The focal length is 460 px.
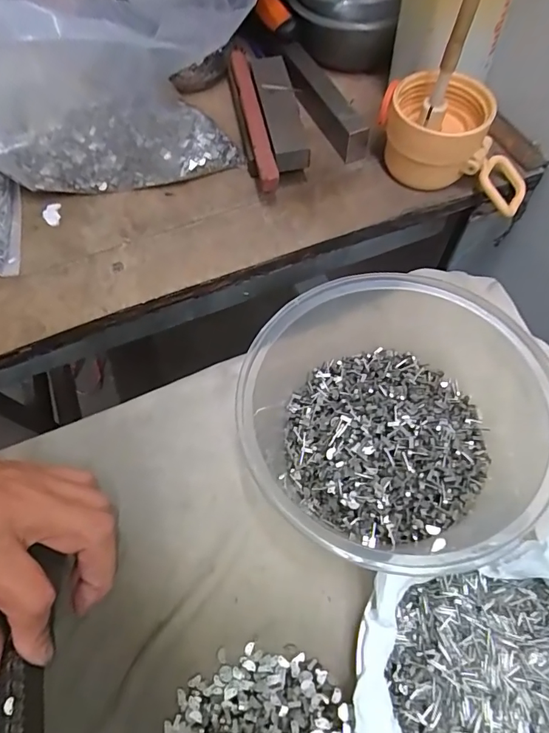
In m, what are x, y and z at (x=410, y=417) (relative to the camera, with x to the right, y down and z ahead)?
(0.071, 0.026, 0.242)

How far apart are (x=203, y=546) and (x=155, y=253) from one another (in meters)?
0.188

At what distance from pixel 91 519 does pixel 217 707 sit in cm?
10.2

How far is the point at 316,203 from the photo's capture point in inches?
12.74

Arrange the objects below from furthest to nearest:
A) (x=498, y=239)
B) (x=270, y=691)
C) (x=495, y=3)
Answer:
(x=498, y=239), (x=495, y=3), (x=270, y=691)

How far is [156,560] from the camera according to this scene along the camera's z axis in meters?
0.243

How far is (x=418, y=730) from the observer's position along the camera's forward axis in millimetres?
204

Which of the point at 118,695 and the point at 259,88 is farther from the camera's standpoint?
the point at 259,88

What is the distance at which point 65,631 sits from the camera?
230 mm

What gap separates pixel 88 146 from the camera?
1.102ft

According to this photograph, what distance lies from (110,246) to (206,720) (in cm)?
27.4

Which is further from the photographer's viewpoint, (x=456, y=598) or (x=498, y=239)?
(x=498, y=239)

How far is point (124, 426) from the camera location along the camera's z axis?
11.21 inches

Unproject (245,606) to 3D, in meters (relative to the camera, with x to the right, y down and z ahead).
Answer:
(-0.014, 0.120, 0.232)

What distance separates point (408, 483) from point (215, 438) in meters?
0.112

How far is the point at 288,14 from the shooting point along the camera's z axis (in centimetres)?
36.0

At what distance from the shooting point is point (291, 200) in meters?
0.330

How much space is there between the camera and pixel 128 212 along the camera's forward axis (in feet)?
1.079

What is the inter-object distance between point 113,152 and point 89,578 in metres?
0.281

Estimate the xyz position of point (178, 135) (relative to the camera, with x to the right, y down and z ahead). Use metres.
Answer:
(-0.068, -0.164, 0.330)

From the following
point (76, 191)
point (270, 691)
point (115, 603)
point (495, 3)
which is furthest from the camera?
point (76, 191)

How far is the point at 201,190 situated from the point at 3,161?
139 mm
